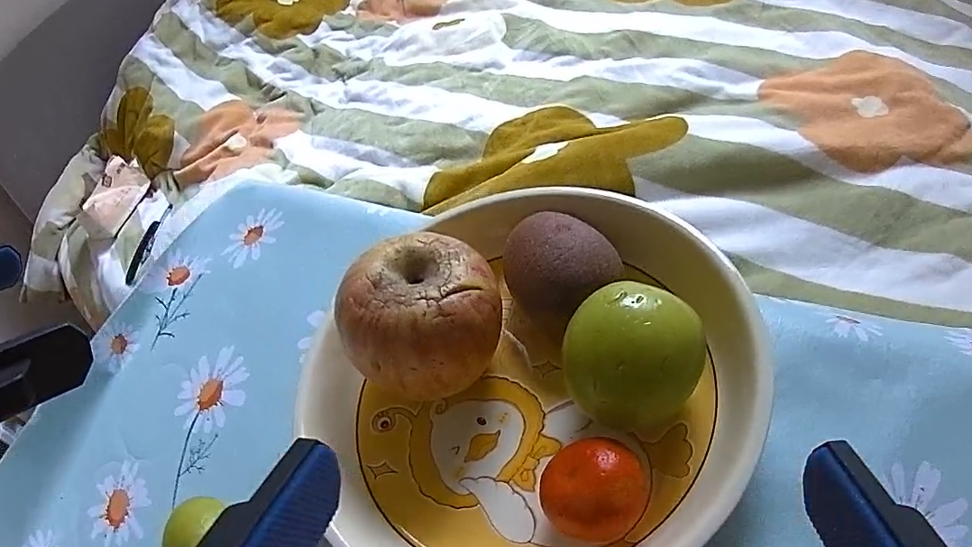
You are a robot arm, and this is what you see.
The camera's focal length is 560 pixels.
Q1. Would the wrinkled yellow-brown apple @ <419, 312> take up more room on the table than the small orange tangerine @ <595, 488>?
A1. yes

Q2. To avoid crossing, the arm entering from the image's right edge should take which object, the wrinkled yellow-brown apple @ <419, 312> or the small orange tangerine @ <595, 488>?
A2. the small orange tangerine

